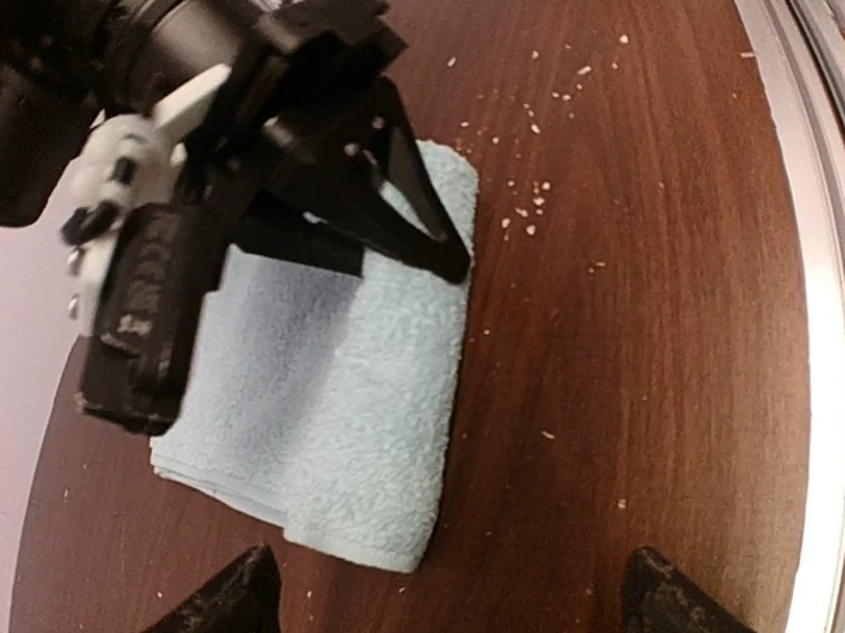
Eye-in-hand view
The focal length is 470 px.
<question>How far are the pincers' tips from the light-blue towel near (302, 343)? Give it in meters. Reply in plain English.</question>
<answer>Measured at the fingertips, my distance to the light-blue towel near (302, 343) is 0.154 m.</answer>
